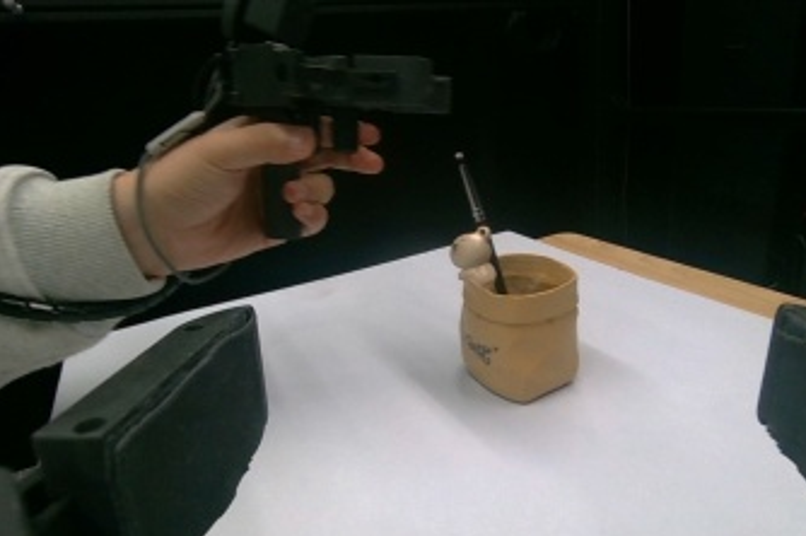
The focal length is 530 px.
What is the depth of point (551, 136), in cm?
148.7
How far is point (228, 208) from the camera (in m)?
0.318
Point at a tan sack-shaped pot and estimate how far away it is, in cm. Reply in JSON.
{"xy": [517, 324], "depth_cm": 31.9}
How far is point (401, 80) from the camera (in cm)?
26.9
